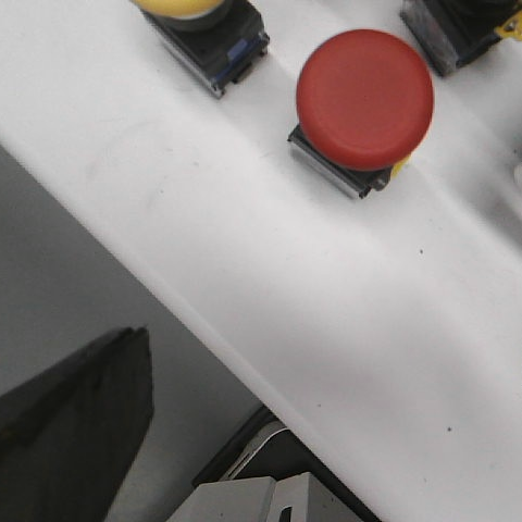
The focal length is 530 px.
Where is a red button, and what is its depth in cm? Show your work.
Position in the image: (363, 86)
Opposite edges: (333, 161), (395, 38)
Size in the image = √((395 - 333)² + (161 - 38)²) = 138 px
Real size ≈ 3.8 cm
Distance from the camera = focal length × real size / size in the image = 530 × 3.8 / 138 = 14.6 cm
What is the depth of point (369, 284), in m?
0.217
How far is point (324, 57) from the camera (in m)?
0.146
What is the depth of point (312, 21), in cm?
22.1
